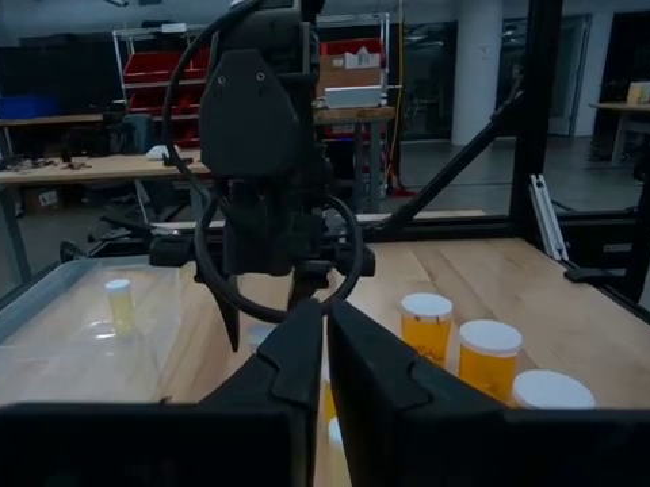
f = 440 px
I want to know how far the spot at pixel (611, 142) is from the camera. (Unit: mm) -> Approximately 4830 mm.
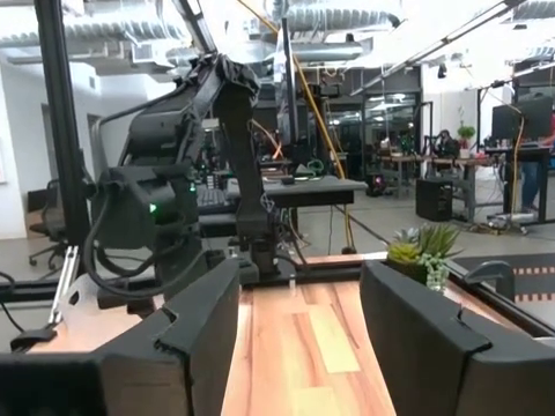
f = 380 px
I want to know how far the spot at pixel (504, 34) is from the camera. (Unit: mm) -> Approximately 4905 mm.
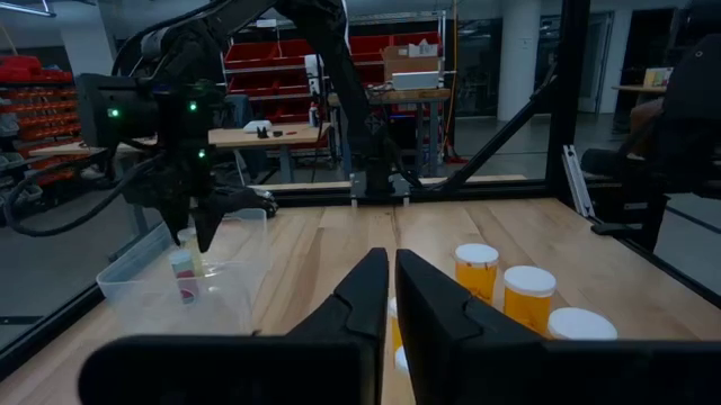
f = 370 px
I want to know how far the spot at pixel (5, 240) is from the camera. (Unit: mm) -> Approximately 3012 mm.
